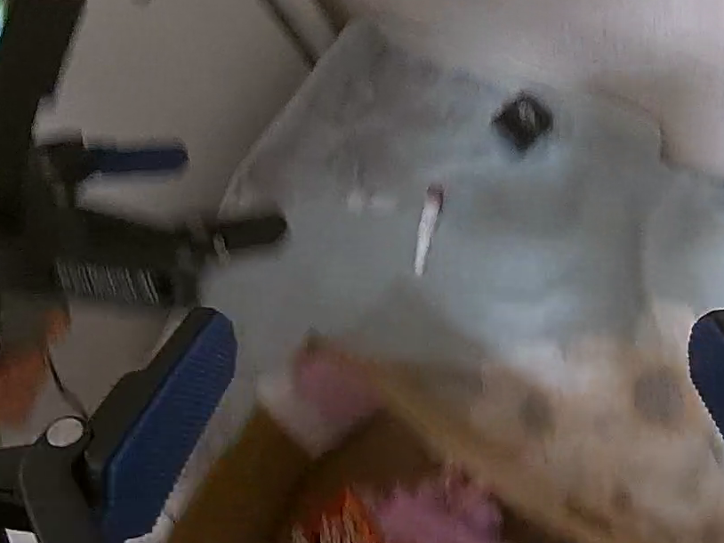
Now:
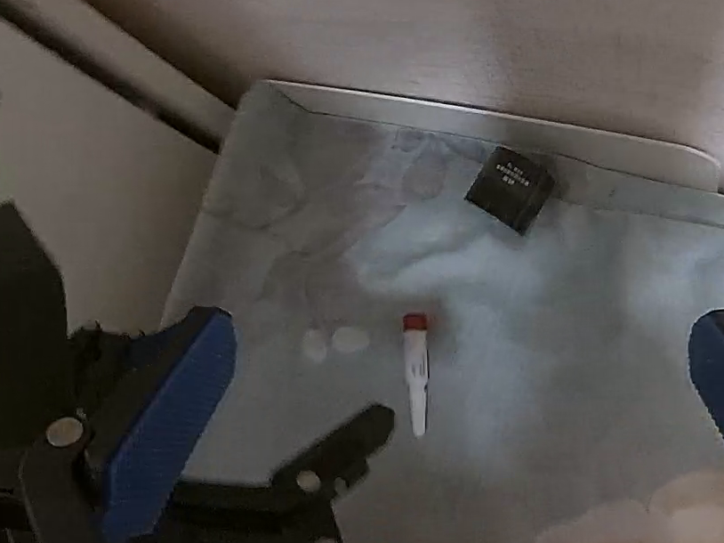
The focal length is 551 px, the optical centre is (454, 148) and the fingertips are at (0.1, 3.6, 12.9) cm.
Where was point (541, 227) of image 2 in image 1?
[536, 152]
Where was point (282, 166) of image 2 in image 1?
[362, 80]
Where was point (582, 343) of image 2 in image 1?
[545, 233]
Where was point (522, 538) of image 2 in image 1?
[472, 363]
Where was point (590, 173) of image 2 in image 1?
[576, 121]
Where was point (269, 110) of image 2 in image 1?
[364, 41]
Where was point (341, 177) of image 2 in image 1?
[404, 95]
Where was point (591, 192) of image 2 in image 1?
[575, 135]
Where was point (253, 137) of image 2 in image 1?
[346, 57]
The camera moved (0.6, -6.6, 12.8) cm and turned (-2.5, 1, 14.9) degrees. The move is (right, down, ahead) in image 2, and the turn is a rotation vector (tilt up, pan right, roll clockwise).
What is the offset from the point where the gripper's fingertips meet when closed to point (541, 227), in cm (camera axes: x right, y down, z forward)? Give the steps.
Same point in image 1: (536, 152)
Lens distortion: small
With the camera's turn undone = (536, 152) rotated by (2.5, -1, -14.9) degrees = (522, 108)
Disparity in y = 108 − 227 = -119 px
Pixels from centre = 108 − 148 = -40 px
Depth = (focal length × move down − pixels from centre × move ahead) / disparity = (551 × (-6.6) − (-40) × 12.8) / (-119) = (-3636.6 − (-512)) / (-119) = -3124.6 / (-119) = 26.3 cm
Right of the camera = (x − centre x) × depth / focal length = (541 − 454) × 26.3 / 551 = 4.2 cm
Down from the camera = (y − centre y) × depth / focal length = (227 − 148) × 26.3 / 551 = 3.8 cm
Offset = (right, down, depth) − fingertips = (4.2, 3.8, 26.3) − (0.1, 3.6, 12.9) = (4.1, 0.2, 13.4) cm
Would closing now pinch that exact spot? no
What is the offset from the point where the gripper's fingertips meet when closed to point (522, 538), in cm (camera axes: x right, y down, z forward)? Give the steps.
Same point in image 1: (472, 363)
Lens distortion: too large to triangulate
Estimated depth ≈ 20.6 cm
Right of the camera ≈ 3.1 cm
Down from the camera ≈ 18.0 cm
Offset = (right, down, depth) − fingertips = (3.1, 18.0, 20.6) − (0.1, 3.6, 12.9) = (3.0, 14.4, 7.7) cm
Would closing now pinch that exact spot? no
